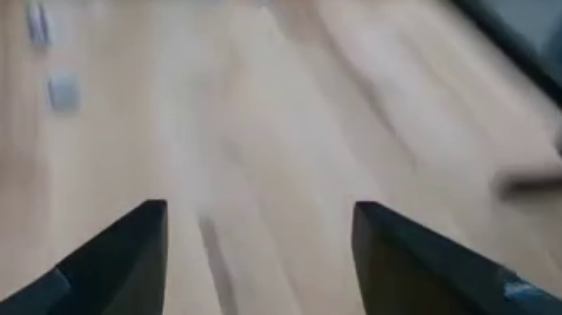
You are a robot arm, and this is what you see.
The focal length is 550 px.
Q1. The spot at (x=116, y=106) and the spot at (x=76, y=213): distance, in metres? Roughly is fine. Number only.
A1. 0.11

Q2. How far away does the spot at (x=403, y=230) sit from the point where this was shot, in metres? Roughly is fine. Number only.
A2. 0.09

Q3. Checking: how far is the spot at (x=551, y=275) from my camera right now, in metres? Roughly is fine. Number only.
A3. 0.37

Q4. depth from camera for the spot at (x=561, y=25)
In metres, please. Roughly is fine. Number only.
A4. 1.48

Q5. Depth-wise, which is further back, the spot at (x=116, y=106) or the spot at (x=76, y=213)?
A5. spot at (x=116, y=106)

Q6. 0.53 metres — is the spot at (x=98, y=82) closer than that to the camera? Return a boolean.
A6. true

Q7. How much distance separates the camera from the spot at (x=351, y=133), in metres? Roughly is fine. Number only.
A7. 0.44

